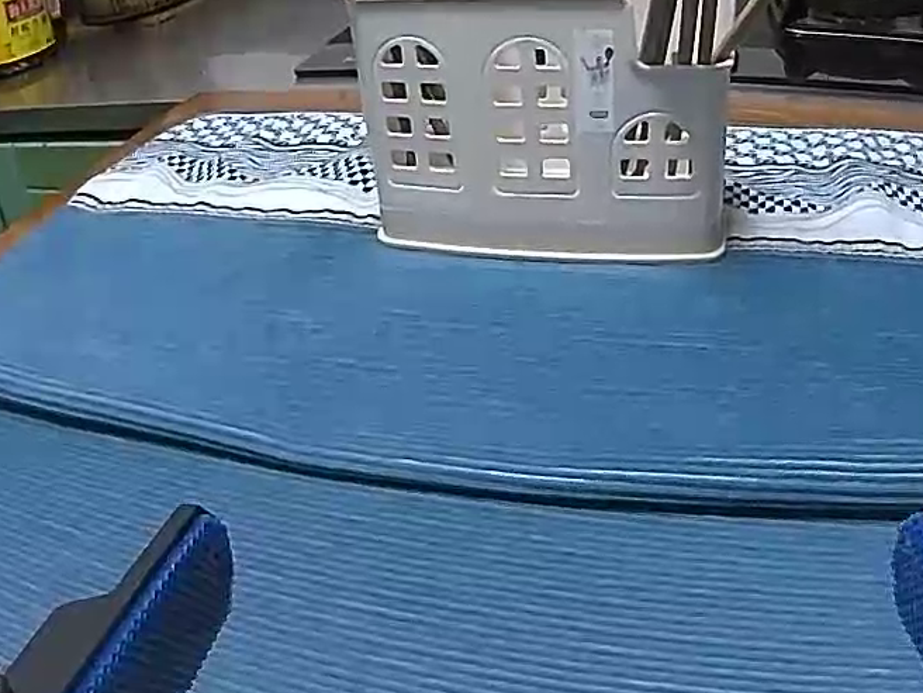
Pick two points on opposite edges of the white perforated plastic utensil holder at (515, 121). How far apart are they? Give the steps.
True size ≈ 18.6 cm
Edge pixels: (363, 113), (725, 113)
Apparent size = 725 − 363 = 362 px
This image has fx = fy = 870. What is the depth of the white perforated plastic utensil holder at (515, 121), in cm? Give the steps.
Depth = focal length × true size / apparent size = 870 × 18.6 / 362 = 44.7 cm
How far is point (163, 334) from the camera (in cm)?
41.0
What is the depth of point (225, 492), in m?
0.33
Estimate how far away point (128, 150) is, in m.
0.68
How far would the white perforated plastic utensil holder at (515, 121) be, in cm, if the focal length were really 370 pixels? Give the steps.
Depth = focal length × true size / apparent size = 370 × 18.6 / 362 = 19.0 cm
